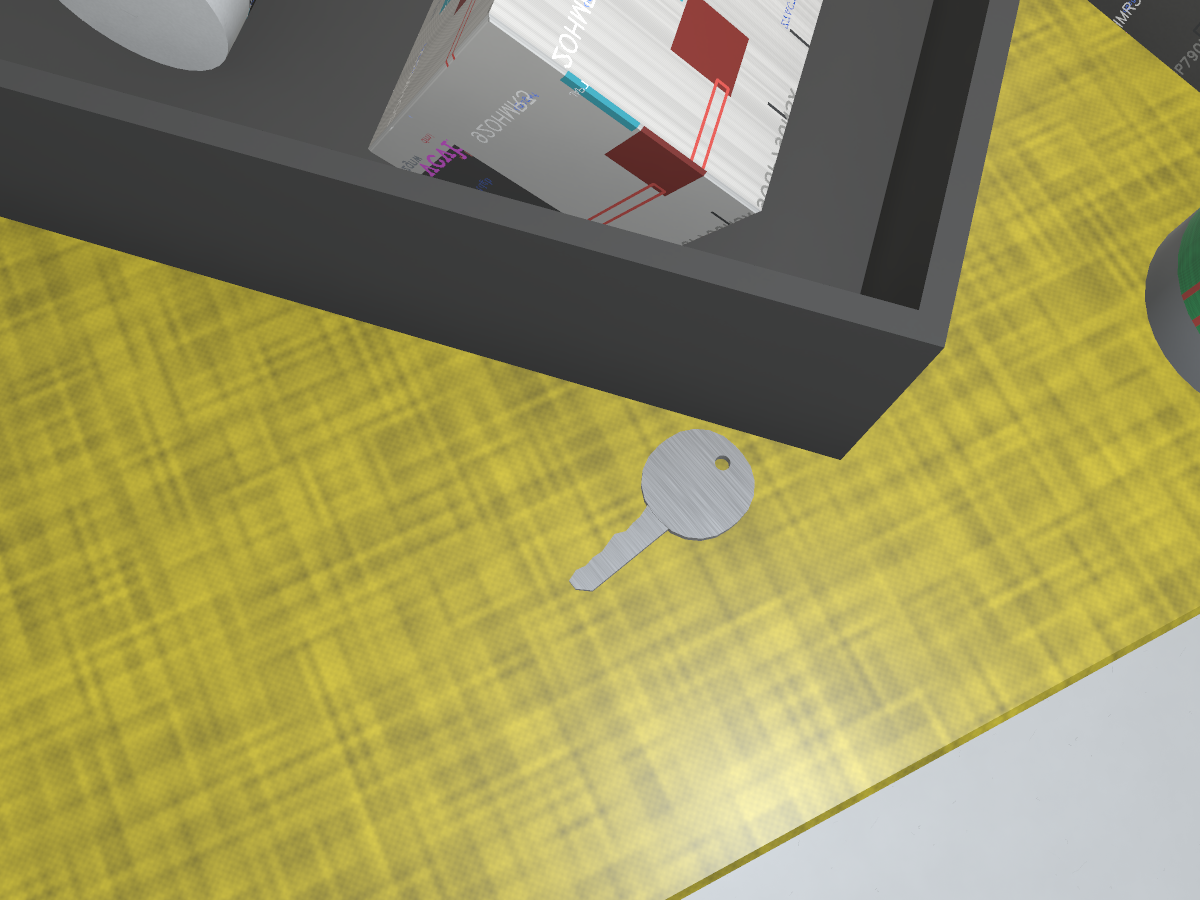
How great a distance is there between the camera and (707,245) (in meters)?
0.25

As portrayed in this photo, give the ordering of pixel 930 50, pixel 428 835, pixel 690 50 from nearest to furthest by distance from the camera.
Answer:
pixel 690 50 < pixel 428 835 < pixel 930 50

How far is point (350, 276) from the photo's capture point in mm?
221

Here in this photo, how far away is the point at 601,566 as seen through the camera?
8.93 inches

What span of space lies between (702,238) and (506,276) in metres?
0.08

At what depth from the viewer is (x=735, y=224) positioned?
0.833 feet

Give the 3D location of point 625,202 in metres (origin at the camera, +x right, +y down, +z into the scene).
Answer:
(0.006, -0.056, 0.204)

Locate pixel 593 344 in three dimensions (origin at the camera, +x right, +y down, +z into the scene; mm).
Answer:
(-2, -25, 214)

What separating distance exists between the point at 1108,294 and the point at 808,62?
10.8cm

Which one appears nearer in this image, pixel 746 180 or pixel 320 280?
pixel 746 180

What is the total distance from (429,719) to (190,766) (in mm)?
57

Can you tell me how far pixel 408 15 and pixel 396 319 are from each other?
0.10 m

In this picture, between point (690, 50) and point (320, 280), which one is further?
point (320, 280)

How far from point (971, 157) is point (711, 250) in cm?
8.5

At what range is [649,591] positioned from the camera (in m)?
0.23

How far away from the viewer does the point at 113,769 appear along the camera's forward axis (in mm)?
216

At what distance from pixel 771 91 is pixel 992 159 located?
102mm

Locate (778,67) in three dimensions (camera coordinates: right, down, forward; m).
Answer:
(0.039, -0.084, 0.198)

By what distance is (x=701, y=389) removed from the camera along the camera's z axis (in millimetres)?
221

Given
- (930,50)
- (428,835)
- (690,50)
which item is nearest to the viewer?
(690,50)

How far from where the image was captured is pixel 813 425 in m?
0.22

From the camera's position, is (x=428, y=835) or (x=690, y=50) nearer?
(x=690, y=50)

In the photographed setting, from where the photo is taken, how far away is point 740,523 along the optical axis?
23.3 cm
